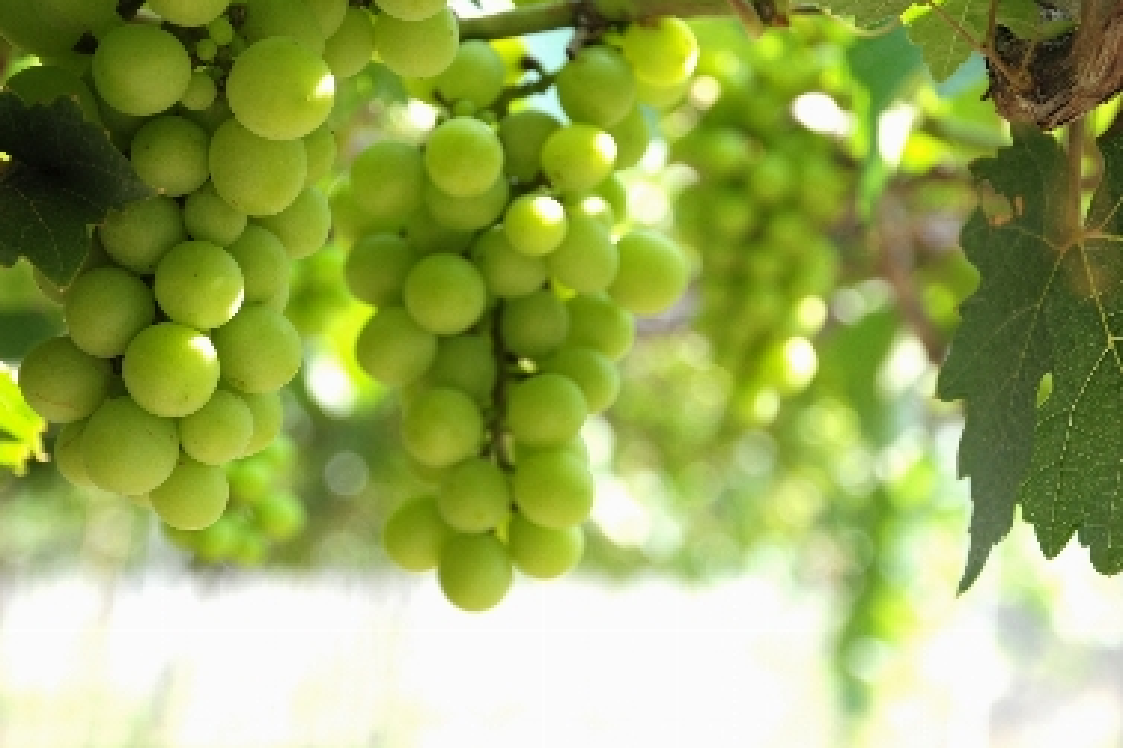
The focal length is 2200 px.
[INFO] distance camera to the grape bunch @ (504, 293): 60cm
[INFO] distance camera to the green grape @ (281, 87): 46cm
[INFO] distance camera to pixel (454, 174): 57cm
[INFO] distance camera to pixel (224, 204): 49cm
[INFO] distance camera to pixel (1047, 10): 50cm
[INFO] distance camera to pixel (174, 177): 48cm
